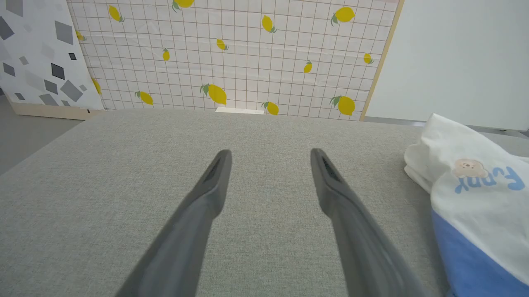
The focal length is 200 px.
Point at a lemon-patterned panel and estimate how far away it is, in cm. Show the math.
Position in the image: (248, 53)
Edge pixels: (86, 60), (383, 60)
Apparent span = 383 - 86 = 297 px
True span: about 125.8 cm
Distance = focal length * true span / apparent span = 200 * 125.8 / 297 = 84.7 cm
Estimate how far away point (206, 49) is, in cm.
80.8
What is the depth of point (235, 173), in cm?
25.5
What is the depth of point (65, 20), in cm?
75.1
